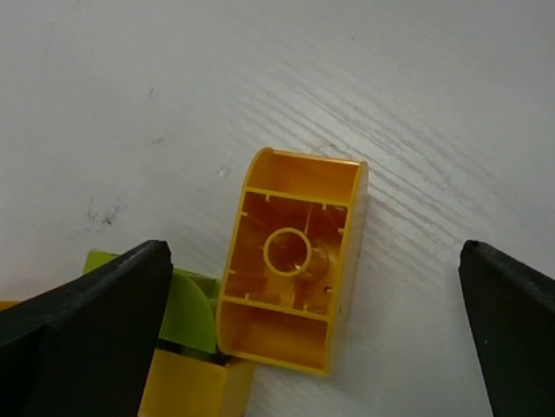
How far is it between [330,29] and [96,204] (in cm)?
10.9

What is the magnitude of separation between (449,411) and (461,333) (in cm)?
2.4

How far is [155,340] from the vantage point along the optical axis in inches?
5.53

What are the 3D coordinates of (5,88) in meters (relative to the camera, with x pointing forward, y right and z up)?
(0.219, -0.112, 0.049)

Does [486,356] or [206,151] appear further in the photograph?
[206,151]

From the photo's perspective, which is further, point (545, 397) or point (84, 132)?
point (84, 132)

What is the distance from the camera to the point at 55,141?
0.210 meters

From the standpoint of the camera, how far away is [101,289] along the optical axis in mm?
108

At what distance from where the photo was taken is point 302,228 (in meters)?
0.152

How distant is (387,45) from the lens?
0.187 meters

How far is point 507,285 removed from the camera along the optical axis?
0.108m

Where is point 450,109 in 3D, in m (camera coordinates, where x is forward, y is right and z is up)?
(0.178, 0.060, 0.034)

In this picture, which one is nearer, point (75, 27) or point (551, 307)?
point (551, 307)

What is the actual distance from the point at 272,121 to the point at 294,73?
0.020 meters

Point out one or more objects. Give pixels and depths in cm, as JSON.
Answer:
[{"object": "orange-yellow brick", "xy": [290, 261], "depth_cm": 14.8}]

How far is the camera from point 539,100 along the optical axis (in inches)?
6.74

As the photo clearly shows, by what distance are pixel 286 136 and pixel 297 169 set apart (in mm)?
36

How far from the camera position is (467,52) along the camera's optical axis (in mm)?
180
